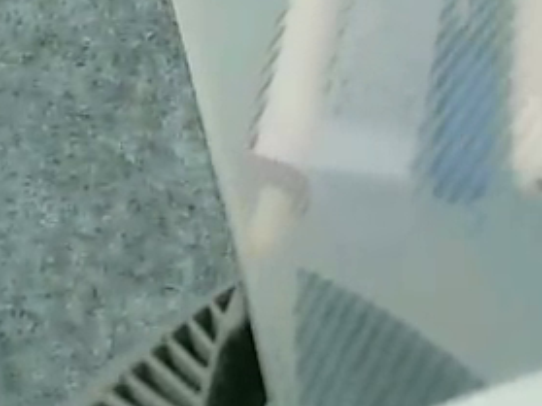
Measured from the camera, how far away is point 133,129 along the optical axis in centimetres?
22.8

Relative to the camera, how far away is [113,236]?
0.232m

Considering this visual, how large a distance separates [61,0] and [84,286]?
7.3 cm

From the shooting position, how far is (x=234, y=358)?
0.116 meters

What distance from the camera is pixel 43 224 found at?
233mm

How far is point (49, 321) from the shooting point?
23.7 cm

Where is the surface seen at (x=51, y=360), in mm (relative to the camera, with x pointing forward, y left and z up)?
(238, 57, -41)

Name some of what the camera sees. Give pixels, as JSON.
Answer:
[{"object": "cream pen", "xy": [298, 61]}, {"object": "blue pen", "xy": [476, 24]}]

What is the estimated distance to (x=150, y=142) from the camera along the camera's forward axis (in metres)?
0.228

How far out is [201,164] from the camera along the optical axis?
0.228m

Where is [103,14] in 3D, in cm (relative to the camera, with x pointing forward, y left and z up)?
(22.6, 4.2, 4.8)

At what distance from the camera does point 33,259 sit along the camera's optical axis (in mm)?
235
